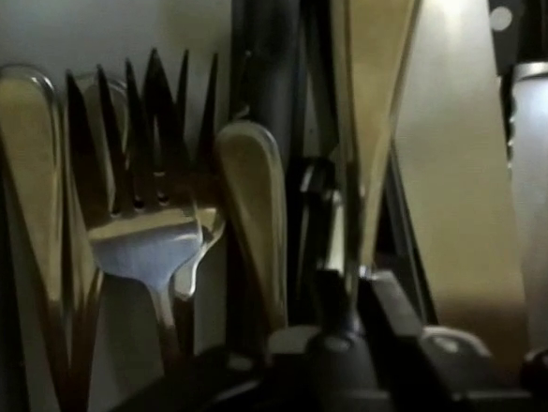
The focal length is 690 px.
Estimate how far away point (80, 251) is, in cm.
25.5
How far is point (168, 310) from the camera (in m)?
0.259
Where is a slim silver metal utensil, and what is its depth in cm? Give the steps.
Pixel: (245, 148)
Opposite edges: (236, 231), (285, 220)
Size in the image = √((285 - 236)² + (231 - 220)²) = 50 px
Actual size ≈ 1.8 cm
Depth = focal length · actual size / size in the image = 690 · 1.8 / 50 = 24.8 cm
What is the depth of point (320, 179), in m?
0.243
